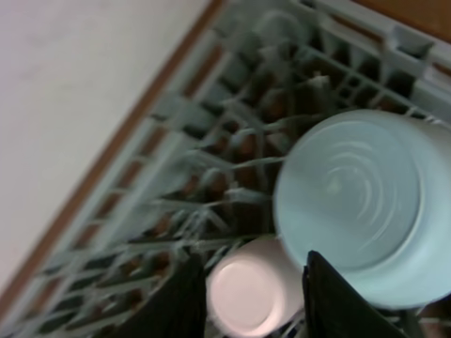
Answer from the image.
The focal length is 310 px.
How far must I translate sideways so my jaws align with the white cup at (x=255, y=295)? (in cm)
0.4 centimeters to the right.
How much up-down offset separates the white cup at (x=255, y=295) from the TCP's approach line in the tool frame? (in cm)
8.8 centimeters down.
Along the gripper's pointing direction, how far is the fingertip plane from the white cup at (x=255, y=295)? (in cm)
7.5 centimeters.
